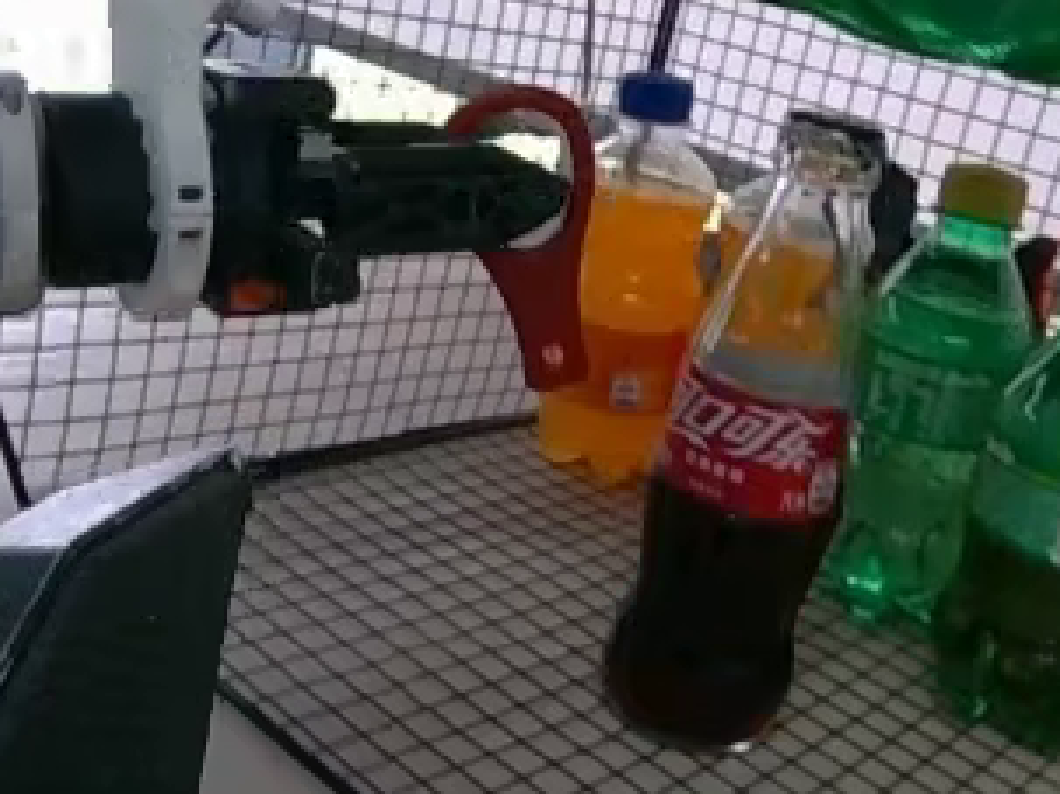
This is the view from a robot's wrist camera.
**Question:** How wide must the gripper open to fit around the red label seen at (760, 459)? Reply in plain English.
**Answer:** The true width of the red label seen at (760, 459) is 3.1 cm.

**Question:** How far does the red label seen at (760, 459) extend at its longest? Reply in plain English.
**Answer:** Measured end to end, the red label seen at (760, 459) is approximately 4.8 cm.

